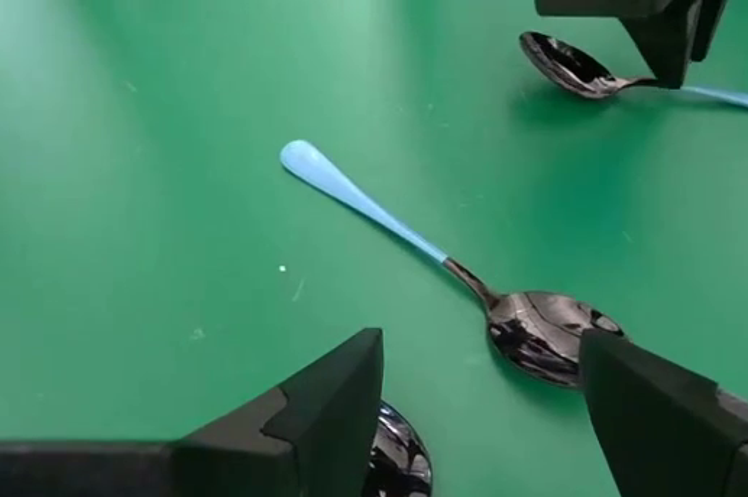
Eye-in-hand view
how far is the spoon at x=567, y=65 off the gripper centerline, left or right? 61 millimeters right to line up with the spoon at x=567, y=65.
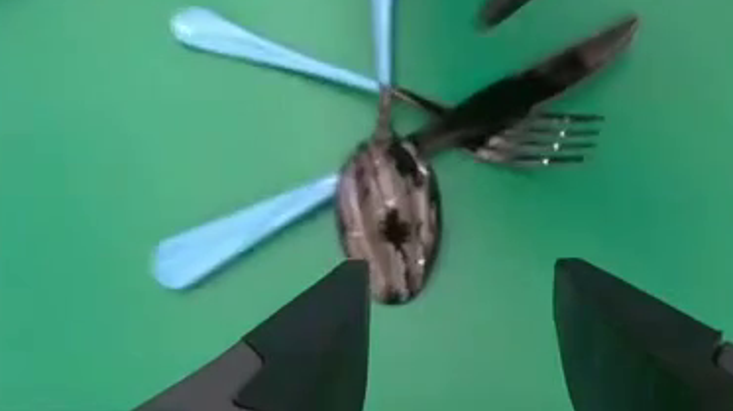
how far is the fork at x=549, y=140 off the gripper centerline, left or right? 45 millimeters right to line up with the fork at x=549, y=140.
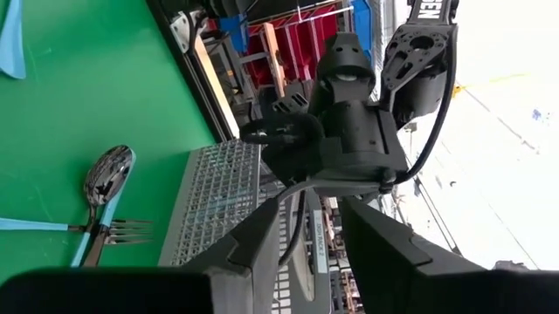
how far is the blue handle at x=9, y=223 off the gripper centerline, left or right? 205 millimeters left to line up with the blue handle at x=9, y=223.
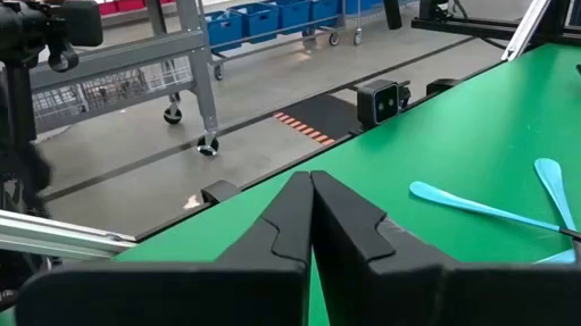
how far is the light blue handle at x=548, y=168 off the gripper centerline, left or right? 244 millimeters right to line up with the light blue handle at x=548, y=168.
